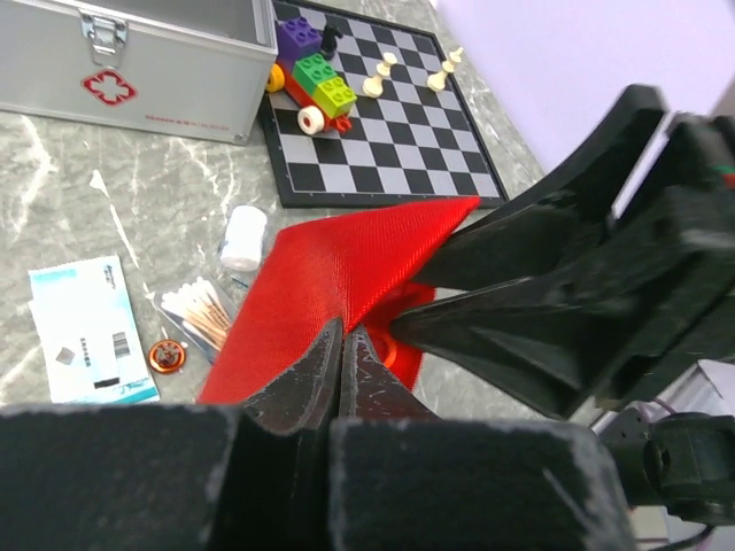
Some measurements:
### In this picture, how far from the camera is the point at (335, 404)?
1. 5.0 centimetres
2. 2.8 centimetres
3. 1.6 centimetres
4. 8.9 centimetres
4. 8.9 centimetres

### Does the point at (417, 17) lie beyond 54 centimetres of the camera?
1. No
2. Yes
2. Yes

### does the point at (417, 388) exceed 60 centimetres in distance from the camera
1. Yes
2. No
2. No

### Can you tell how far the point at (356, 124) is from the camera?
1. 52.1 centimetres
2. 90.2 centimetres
1. 52.1 centimetres

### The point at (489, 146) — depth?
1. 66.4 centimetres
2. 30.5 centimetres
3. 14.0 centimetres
1. 66.4 centimetres

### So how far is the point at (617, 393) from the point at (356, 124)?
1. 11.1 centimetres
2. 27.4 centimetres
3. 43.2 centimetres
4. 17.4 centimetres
3. 43.2 centimetres

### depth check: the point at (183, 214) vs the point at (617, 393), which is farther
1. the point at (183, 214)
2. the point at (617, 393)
1. the point at (183, 214)

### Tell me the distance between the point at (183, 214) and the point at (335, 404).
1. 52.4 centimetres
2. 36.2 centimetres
2. 36.2 centimetres

